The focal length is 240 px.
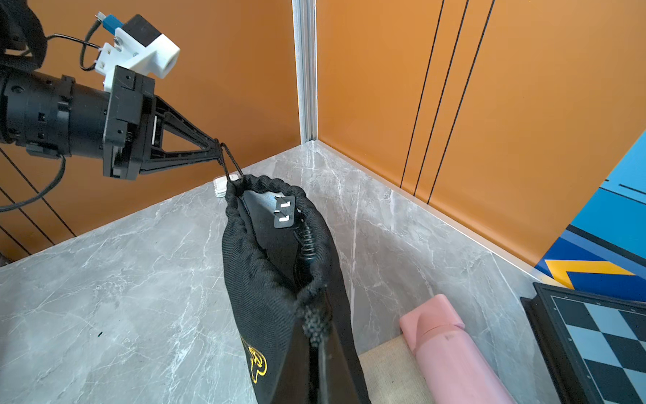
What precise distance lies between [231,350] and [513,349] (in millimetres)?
363

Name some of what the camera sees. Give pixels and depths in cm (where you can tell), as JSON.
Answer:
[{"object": "flat beige bag", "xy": [384, 372], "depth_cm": 30.4}, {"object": "pink dryer", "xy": [453, 356], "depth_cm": 25.8}, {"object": "drawstring", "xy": [230, 162]}, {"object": "plug", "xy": [285, 212]}]

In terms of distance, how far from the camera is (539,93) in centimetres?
34.2

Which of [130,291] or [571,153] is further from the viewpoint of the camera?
[130,291]

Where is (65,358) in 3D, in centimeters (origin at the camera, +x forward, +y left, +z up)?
(31.1, 33.3, -18.8)

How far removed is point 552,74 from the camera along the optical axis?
0.324 m

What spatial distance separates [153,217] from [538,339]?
668mm

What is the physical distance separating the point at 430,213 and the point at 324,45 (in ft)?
1.491

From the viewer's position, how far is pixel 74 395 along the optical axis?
28.4 centimetres

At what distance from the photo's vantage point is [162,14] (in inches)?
17.05

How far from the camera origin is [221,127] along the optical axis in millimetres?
603

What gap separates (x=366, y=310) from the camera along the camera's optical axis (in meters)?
0.361

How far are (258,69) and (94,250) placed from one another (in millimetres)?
497

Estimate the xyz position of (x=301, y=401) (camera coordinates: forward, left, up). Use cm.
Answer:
(6.2, 0.5, -4.6)

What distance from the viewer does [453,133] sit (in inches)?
17.88

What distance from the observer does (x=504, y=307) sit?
0.367 meters

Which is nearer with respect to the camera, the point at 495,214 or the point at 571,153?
the point at 571,153

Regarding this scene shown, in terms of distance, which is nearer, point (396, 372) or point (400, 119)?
point (396, 372)
